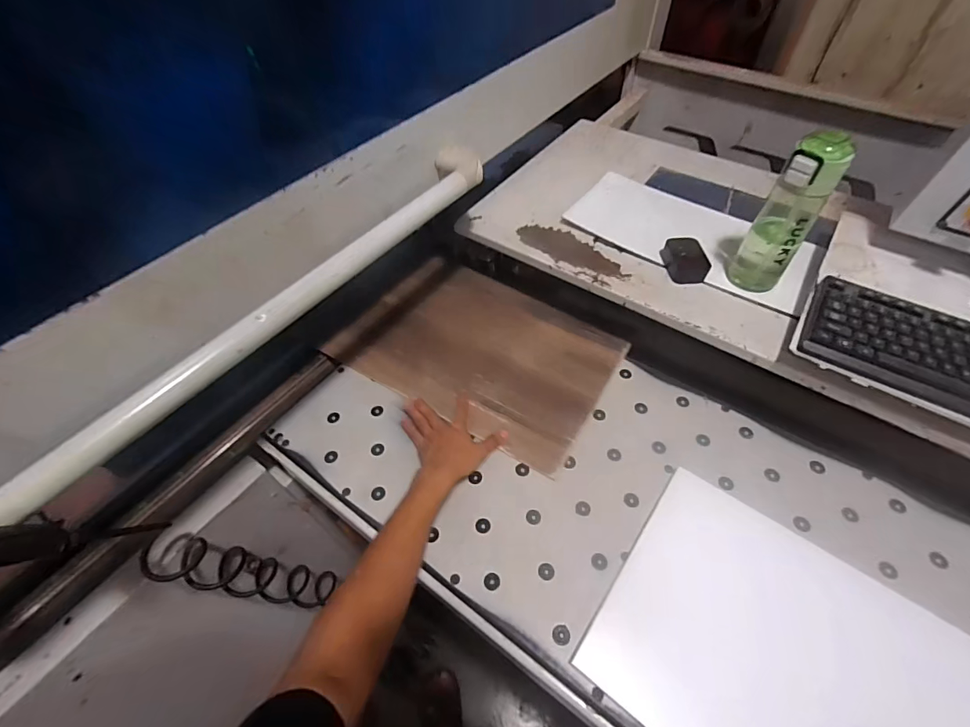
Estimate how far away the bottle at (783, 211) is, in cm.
61.6
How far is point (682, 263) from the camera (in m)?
0.695
